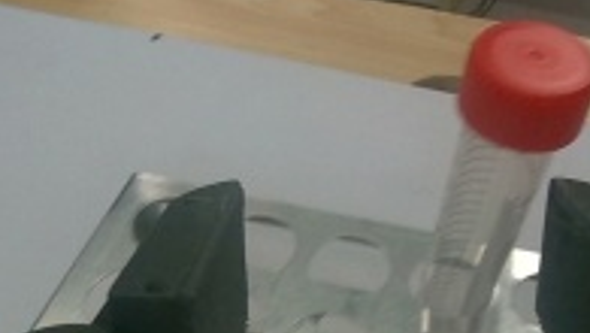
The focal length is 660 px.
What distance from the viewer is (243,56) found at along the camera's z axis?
343 mm

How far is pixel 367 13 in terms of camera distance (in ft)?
1.327

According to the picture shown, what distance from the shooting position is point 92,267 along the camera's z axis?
156mm

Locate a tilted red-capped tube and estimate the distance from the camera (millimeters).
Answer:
[494, 180], 109 millimeters

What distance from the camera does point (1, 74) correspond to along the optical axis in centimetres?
34.0

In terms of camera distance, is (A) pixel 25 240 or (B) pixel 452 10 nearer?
(A) pixel 25 240

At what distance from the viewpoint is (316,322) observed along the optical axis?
0.142 meters

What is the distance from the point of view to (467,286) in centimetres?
13.4

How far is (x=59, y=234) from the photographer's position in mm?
262

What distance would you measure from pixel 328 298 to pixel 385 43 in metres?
0.259

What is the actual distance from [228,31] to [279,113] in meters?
0.108

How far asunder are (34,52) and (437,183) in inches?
8.50

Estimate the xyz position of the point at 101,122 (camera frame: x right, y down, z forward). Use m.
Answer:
(-0.087, -0.019, 0.310)

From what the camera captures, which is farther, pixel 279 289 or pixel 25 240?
pixel 25 240

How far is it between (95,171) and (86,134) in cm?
2.5

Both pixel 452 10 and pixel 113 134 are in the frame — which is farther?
pixel 452 10

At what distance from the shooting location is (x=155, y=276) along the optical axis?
3.06 inches

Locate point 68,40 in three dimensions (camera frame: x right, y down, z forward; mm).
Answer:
(-116, -64, 359)
